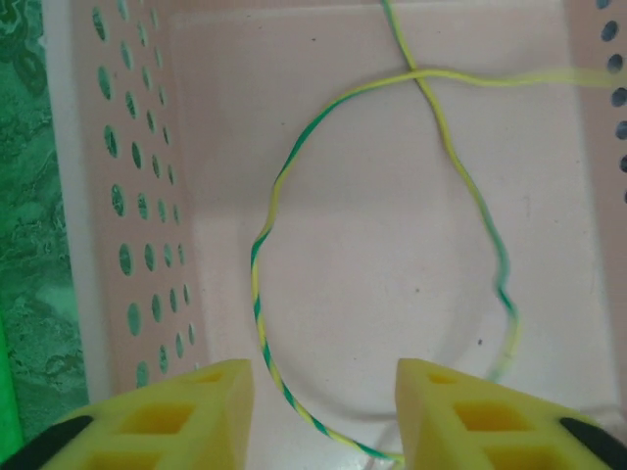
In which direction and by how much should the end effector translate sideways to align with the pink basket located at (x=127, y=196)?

left 5.0 centimetres

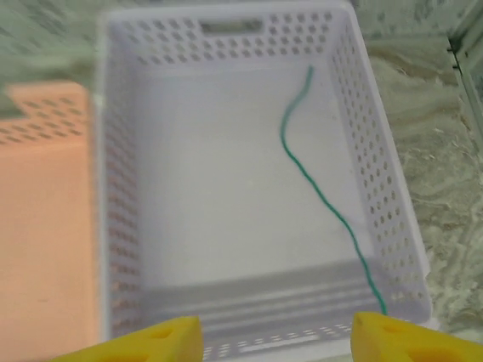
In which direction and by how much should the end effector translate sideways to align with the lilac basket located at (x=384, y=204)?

right 10.6 centimetres

